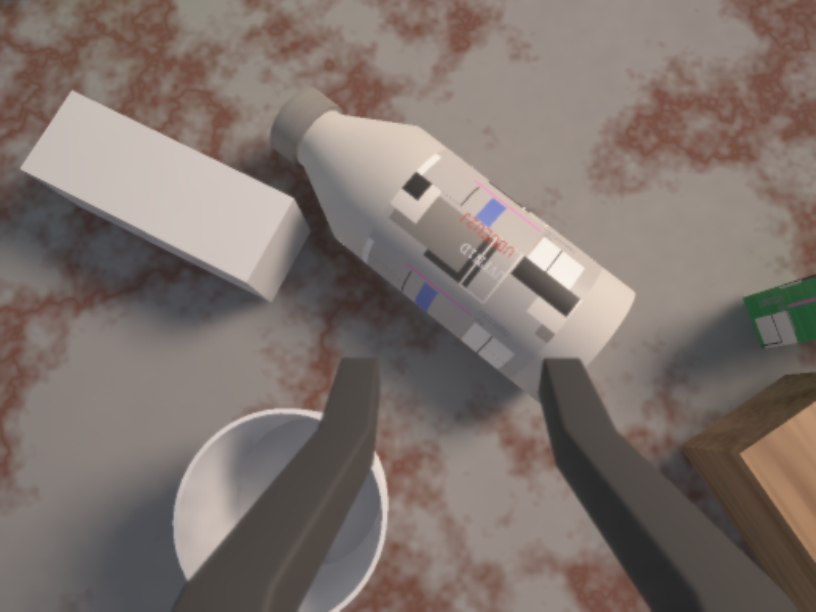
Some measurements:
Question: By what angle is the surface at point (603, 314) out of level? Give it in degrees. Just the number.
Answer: 11

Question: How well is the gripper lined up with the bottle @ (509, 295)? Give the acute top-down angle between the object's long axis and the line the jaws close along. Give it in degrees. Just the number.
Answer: 39

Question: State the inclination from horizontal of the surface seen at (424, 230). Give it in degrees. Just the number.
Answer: 21

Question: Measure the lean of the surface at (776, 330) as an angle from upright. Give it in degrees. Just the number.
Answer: 0

